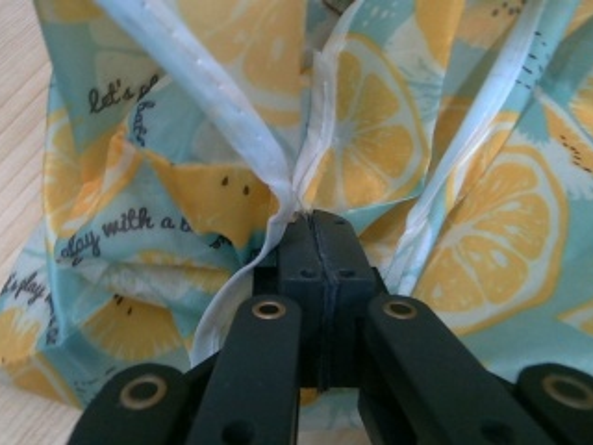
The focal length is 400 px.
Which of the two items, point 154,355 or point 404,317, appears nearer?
point 404,317

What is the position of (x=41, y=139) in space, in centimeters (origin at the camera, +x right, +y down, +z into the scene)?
(-9.7, -3.1, 14.6)

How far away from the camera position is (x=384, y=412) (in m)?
0.07

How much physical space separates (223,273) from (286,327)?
0.03 m

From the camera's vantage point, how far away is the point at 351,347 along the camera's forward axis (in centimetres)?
8.2

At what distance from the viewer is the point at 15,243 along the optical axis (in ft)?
0.43

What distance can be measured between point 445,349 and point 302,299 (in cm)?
2.8

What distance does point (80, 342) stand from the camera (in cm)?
9.1

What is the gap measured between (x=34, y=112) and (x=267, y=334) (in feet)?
0.47

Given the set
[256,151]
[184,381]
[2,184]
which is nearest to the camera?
[184,381]

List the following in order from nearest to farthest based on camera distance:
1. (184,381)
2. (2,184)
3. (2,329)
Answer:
(184,381) < (2,329) < (2,184)

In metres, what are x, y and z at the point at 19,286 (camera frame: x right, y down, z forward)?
(-0.088, 0.020, 0.121)

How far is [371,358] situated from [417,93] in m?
0.09

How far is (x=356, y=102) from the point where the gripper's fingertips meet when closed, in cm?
5.6

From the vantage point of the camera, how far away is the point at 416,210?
10.9cm

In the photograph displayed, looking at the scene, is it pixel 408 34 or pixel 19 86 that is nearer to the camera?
pixel 408 34

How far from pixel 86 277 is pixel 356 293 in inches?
2.48

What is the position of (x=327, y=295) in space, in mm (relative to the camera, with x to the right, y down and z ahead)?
(6, 15, 81)

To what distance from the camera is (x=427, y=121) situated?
4.72 inches

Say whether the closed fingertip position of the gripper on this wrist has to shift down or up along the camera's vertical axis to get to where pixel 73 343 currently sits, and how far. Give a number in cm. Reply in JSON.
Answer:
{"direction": "down", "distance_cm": 2.1}

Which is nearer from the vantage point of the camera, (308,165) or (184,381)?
(184,381)

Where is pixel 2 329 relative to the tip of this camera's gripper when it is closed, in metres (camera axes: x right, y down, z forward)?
(-0.092, 0.025, 0.004)

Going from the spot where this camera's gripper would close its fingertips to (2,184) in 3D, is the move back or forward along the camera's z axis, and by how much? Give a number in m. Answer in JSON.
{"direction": "forward", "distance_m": 0.027}

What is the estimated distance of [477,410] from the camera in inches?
1.99

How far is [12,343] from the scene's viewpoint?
0.333 feet

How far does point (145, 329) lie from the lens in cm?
9.6
